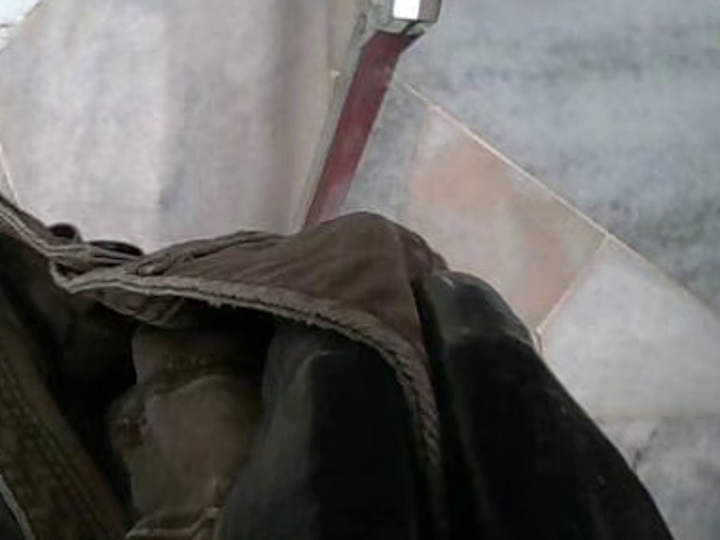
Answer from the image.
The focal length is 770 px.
1. Farther one, the spot at x=393, y=432 or the spot at x=558, y=55?
A) the spot at x=393, y=432
B) the spot at x=558, y=55
B)
2. So is the spot at x=46, y=146 further from the camera than 30 inches, would you say?
A) No
B) Yes
A)
3. how far away is the spot at x=529, y=279 from the camera in this shot
A) 18.3 inches
B) 27.8 inches
C) 12.0 inches
B)
4. Depth estimate for the spot at x=379, y=160, please.
A) 12.3 inches
B) 55.0 inches
C) 26.0 inches
D) 5.8 inches
C)
